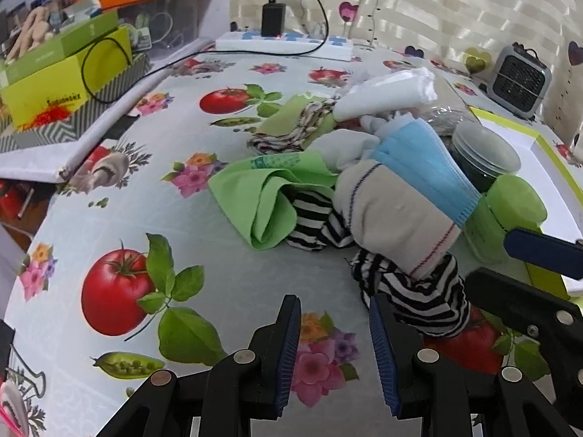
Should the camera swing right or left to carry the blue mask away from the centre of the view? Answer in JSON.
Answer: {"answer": "left"}
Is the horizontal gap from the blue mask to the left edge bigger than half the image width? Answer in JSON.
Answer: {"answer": "yes"}
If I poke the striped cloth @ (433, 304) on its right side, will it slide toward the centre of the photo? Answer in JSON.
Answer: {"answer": "yes"}
